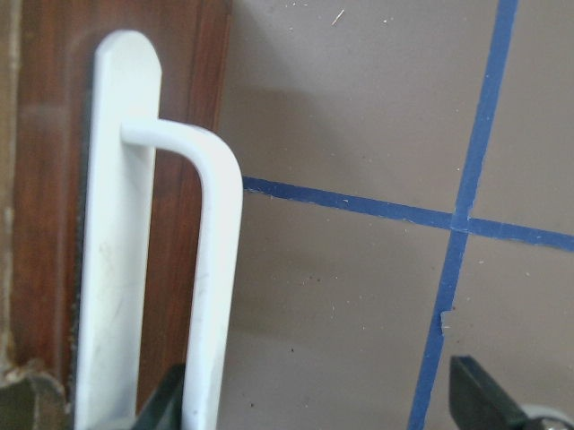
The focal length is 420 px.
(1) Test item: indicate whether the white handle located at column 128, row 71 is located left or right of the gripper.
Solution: left
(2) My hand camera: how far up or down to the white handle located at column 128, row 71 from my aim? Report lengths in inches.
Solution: up 4.1
